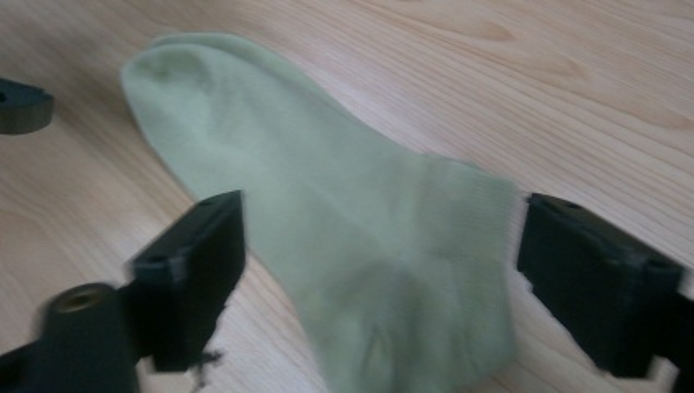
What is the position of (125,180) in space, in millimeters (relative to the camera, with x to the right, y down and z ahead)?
(-107, -7, 171)

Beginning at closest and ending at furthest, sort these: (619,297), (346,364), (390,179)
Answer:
(619,297), (346,364), (390,179)

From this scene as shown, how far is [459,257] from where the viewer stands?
145 millimetres

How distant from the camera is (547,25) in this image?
17.5 centimetres

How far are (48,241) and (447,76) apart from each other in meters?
0.205

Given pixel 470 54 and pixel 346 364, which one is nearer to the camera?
pixel 346 364

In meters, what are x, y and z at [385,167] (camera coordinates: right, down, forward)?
(0.018, -0.013, 0.160)

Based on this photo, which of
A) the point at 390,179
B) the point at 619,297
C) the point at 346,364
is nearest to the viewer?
the point at 619,297

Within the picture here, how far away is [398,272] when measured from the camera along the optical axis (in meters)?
0.145

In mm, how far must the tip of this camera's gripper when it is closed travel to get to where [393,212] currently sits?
43

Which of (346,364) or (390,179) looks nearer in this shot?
(346,364)

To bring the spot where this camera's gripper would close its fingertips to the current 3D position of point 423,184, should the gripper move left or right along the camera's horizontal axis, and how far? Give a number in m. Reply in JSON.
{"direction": "right", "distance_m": 0.025}

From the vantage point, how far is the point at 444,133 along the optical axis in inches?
6.38

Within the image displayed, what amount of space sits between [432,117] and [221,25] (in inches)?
5.00

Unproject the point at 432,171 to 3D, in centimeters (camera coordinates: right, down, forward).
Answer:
(3.8, -1.1, 15.7)

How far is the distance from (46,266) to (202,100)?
10.4 cm

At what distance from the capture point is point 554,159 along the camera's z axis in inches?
6.04

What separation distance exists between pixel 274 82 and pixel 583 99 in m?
0.143

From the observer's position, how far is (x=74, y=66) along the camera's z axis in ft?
0.649

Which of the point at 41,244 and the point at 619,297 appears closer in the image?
the point at 619,297

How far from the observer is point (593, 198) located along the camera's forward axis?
0.147 meters

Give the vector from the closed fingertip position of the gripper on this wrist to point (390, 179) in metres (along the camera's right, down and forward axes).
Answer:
(0.011, -0.014, 0.046)

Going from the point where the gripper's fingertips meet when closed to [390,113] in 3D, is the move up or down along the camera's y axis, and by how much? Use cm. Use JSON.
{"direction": "up", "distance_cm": 4.5}

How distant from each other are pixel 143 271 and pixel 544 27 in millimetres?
199

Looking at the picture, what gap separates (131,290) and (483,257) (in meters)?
0.124

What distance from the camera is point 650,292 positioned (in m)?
0.061

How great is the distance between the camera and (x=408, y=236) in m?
0.149
